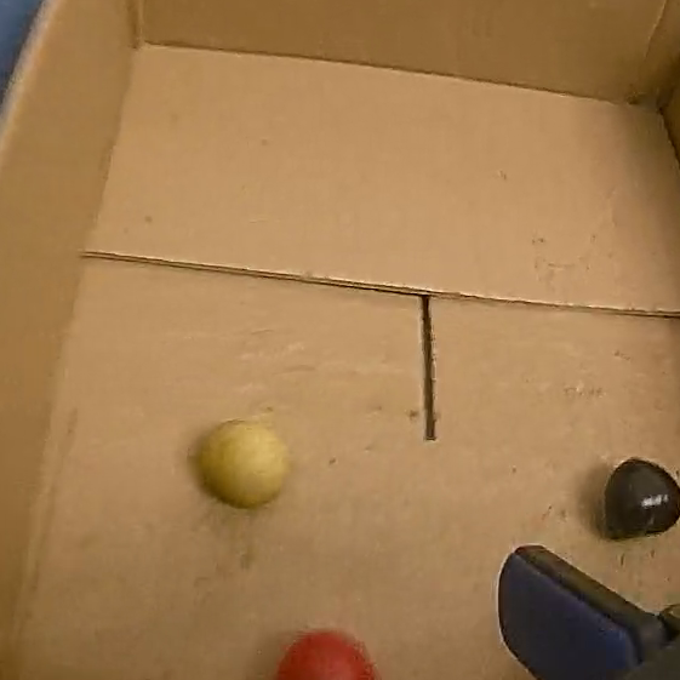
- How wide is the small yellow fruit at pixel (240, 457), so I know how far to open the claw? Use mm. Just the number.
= 29
